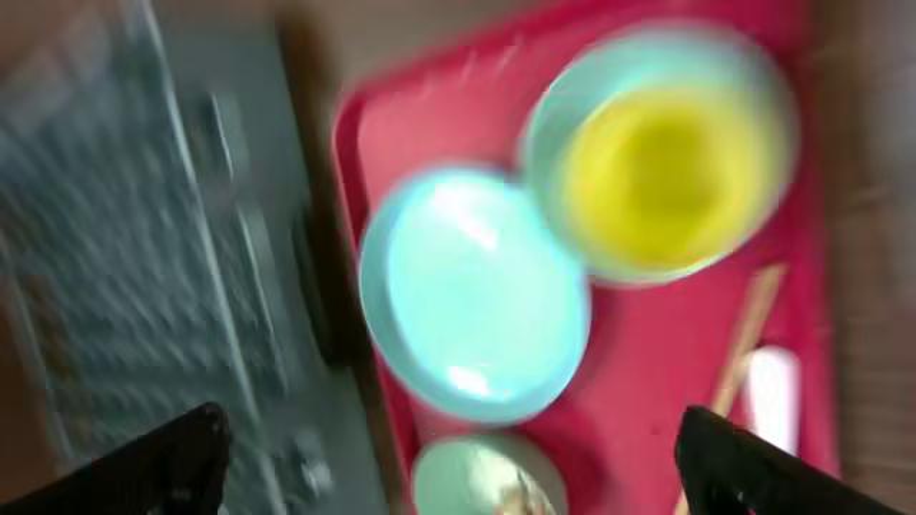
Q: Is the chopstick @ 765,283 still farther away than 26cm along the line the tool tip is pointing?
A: Nope.
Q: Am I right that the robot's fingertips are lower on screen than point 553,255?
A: Yep.
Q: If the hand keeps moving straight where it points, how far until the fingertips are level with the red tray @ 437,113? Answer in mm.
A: ~275mm.
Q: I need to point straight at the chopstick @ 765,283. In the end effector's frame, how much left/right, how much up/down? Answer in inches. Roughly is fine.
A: Right 7in, down 2in.
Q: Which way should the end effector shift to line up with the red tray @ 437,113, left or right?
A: Left.
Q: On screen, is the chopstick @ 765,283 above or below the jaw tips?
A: Above.
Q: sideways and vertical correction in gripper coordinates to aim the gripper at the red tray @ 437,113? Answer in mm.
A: Left 14mm, up 25mm.
